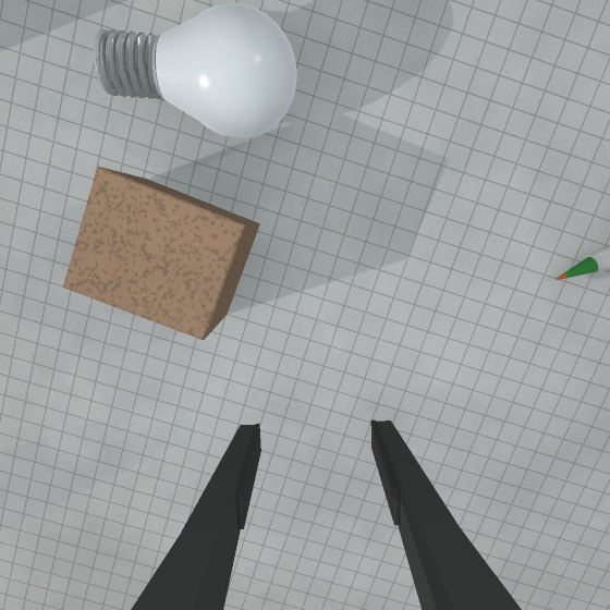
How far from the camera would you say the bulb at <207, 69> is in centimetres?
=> about 16.7cm
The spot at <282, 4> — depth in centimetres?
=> about 20.7cm
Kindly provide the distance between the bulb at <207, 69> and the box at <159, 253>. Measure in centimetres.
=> about 7.3cm
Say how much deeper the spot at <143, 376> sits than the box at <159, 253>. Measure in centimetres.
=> about 6.7cm
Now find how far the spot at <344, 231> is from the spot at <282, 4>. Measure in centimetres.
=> about 11.1cm
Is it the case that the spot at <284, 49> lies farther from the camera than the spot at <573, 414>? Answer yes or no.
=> no
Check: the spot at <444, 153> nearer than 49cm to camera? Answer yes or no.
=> yes
